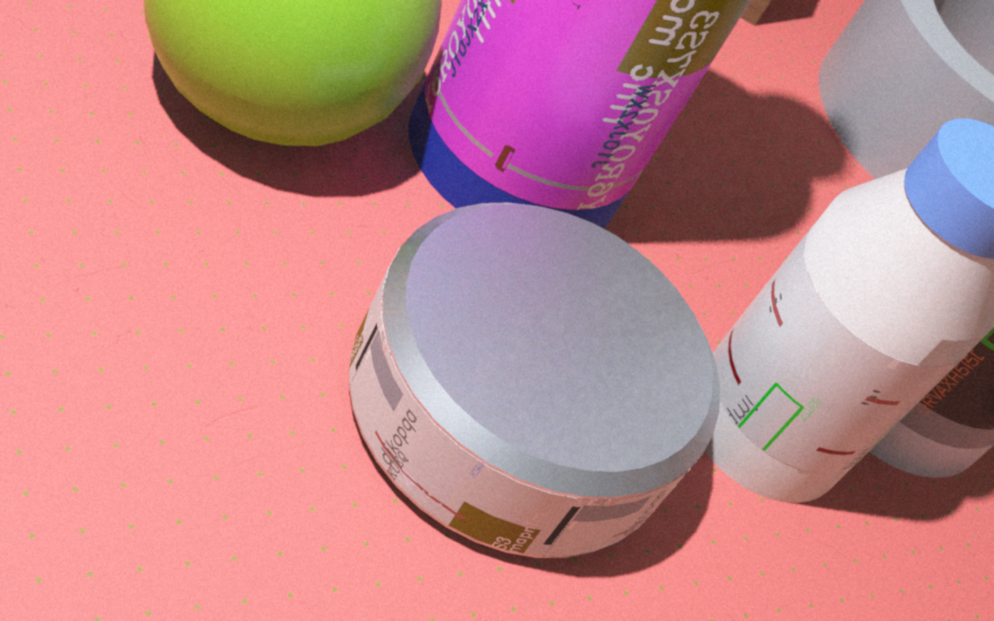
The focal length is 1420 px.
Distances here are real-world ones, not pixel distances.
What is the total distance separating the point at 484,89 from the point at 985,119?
0.174 meters

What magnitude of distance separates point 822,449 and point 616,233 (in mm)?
94

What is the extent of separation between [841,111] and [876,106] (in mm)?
16

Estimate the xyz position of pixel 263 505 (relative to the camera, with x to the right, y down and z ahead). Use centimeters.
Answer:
(-5.1, 4.3, 31.1)

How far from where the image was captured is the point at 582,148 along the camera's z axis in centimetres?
36.8

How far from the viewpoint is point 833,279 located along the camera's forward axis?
32.4 cm

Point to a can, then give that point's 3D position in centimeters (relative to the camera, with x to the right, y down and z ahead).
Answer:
(532,379), at (0.8, 1.5, 31.5)

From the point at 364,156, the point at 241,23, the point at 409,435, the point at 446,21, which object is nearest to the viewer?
the point at 409,435

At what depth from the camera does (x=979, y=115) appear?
1.459 ft

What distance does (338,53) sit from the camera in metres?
0.338

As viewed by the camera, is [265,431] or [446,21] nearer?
[265,431]

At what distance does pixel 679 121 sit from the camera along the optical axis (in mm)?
456

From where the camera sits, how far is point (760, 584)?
0.349m

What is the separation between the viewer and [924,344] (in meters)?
0.320

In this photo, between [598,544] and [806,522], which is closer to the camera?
[598,544]

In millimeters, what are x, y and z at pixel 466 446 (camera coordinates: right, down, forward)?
(-7, 29, 302)

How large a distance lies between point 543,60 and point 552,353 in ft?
0.253

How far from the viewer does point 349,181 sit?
0.384 m
